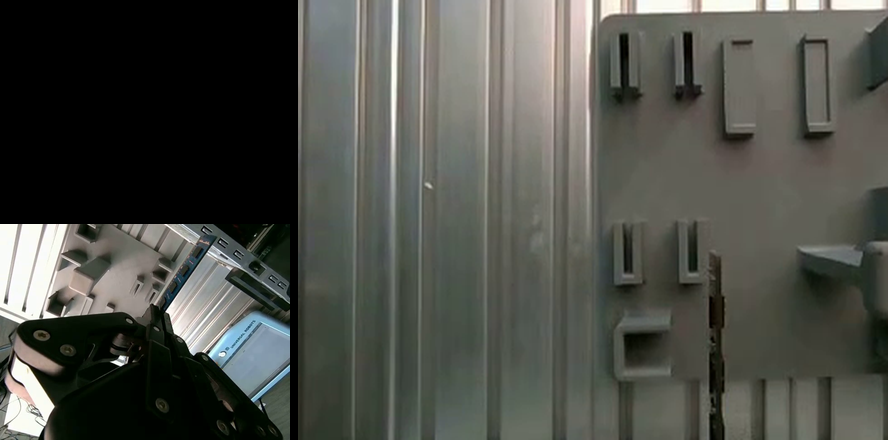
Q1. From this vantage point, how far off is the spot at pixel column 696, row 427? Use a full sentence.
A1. The z-distance from the camera to the spot at pixel column 696, row 427 is 390 millimetres.

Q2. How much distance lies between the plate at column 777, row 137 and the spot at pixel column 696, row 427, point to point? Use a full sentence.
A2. The direct distance between the plate at column 777, row 137 and the spot at pixel column 696, row 427 works out to 179 millimetres.

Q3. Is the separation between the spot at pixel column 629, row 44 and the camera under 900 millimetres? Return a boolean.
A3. True

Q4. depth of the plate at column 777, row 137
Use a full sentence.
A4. The distance from the camera to the plate at column 777, row 137 is 380 millimetres.

